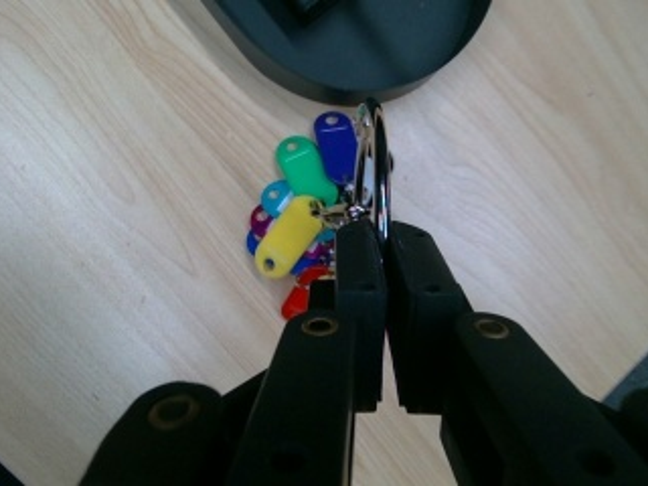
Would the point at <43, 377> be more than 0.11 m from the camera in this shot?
yes
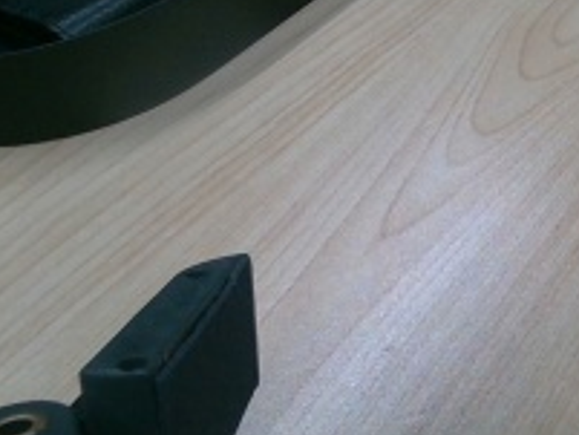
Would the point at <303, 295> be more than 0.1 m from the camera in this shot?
yes
